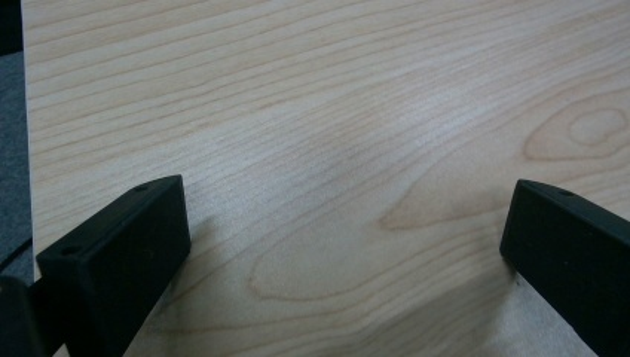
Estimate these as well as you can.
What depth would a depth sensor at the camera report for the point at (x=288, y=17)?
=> about 5.4 inches
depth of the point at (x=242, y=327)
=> about 3.4 inches
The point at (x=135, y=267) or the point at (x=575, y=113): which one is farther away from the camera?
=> the point at (x=575, y=113)
